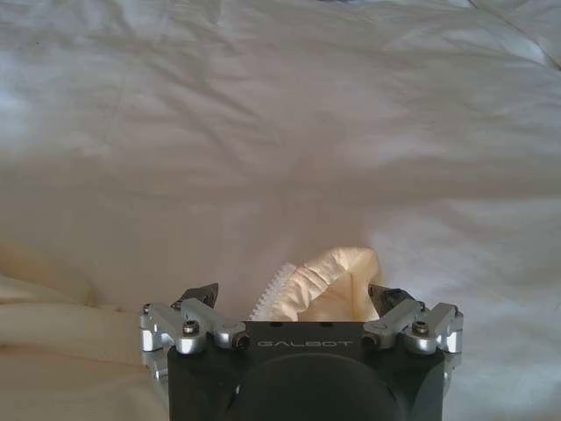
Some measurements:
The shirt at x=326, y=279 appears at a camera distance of 22.1 centimetres.
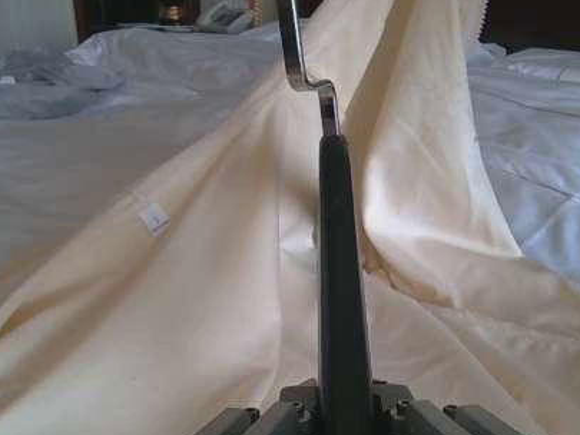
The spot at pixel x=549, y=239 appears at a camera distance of 57.9 centimetres.
